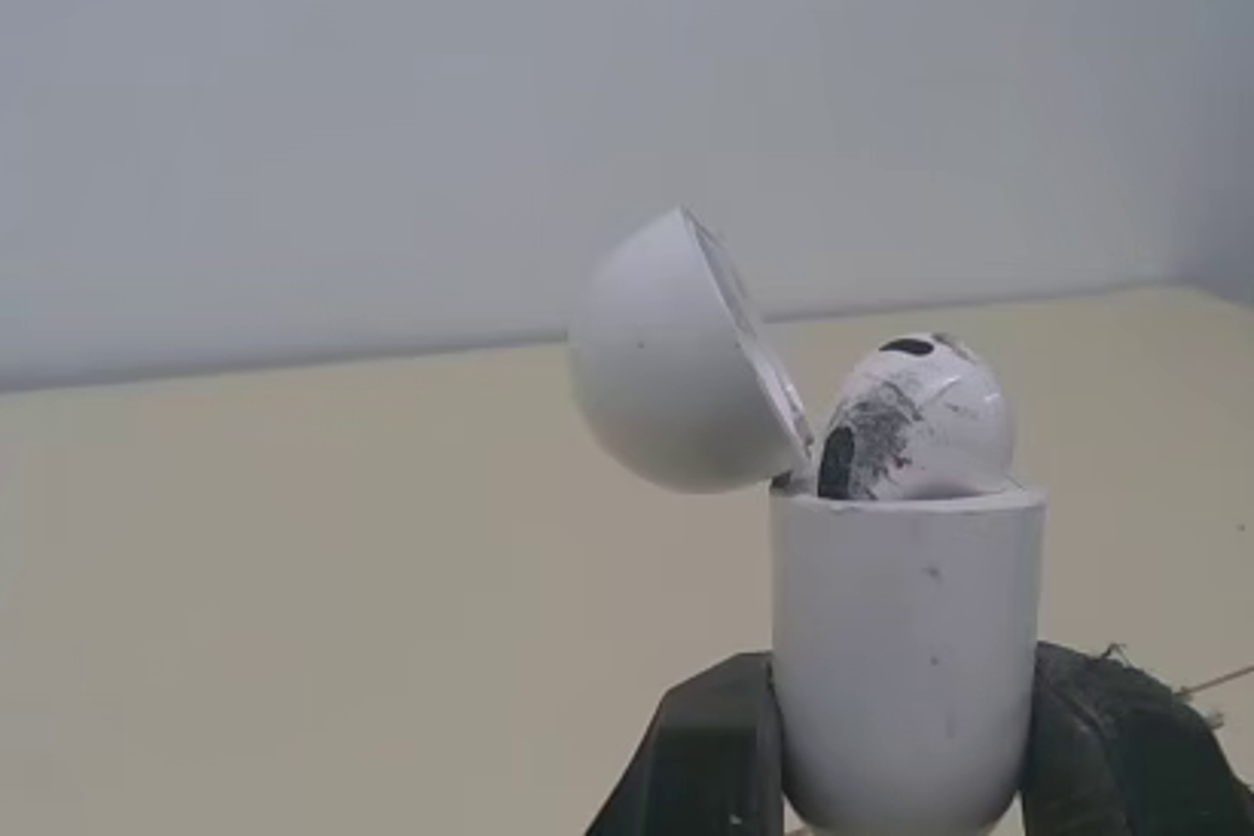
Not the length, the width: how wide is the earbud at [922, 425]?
Probably around 1.3 cm.
